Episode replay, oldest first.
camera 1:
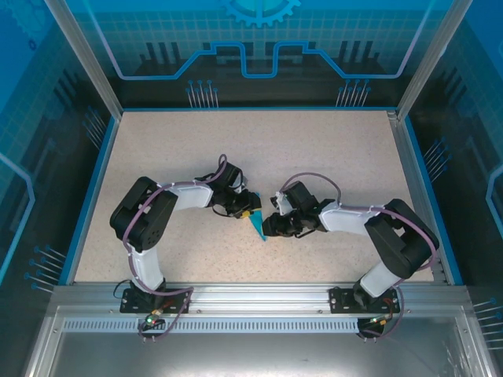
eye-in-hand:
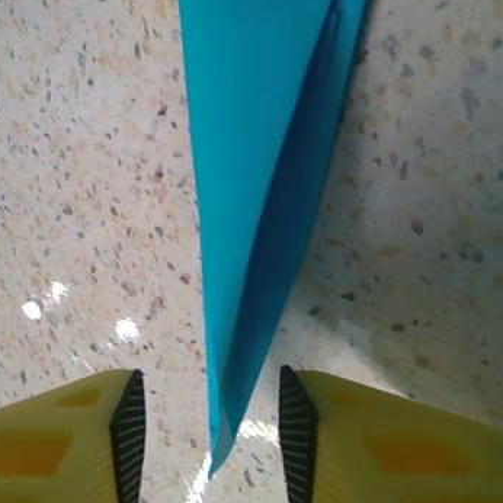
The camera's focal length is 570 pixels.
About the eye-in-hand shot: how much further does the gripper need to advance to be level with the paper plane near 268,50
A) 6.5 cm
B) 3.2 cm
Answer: B
